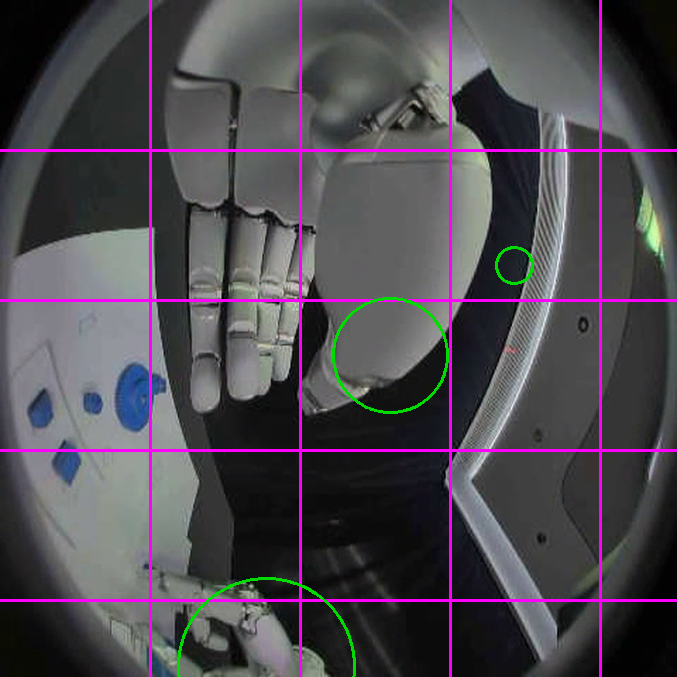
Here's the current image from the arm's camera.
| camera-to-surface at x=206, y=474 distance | 37.3 centimeters |
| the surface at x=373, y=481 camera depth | 109.0 centimeters |
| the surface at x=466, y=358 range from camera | 101.8 centimeters |
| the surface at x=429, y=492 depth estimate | 132.3 centimeters |
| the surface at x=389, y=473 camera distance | 111.8 centimeters |
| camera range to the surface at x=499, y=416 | 104.1 centimeters |
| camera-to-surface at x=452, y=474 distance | 130.0 centimeters |
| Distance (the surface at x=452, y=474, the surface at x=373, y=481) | 80.3 centimeters |
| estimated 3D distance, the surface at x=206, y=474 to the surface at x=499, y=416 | 166.6 centimeters |
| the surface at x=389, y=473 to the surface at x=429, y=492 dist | 59.9 centimeters |
